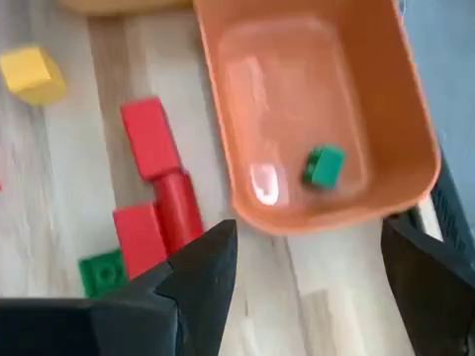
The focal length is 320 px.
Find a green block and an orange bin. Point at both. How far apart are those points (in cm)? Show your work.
Green block: pixel (324, 165), depth ~ 25.5 cm
Orange bin: pixel (406, 129), depth ~ 24.2 cm
Difference in the image plane ~ 6.6 cm
Depth difference = 25.5 - 24.2 = 1.3 cm
Total distance = sqrt(difference in the image plane**2 + depth difference**2) = sqrt(6.6**2 + 1.3**2) = 6.7 cm
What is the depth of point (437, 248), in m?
0.079
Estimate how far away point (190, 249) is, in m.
0.082
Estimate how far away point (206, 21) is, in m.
0.244
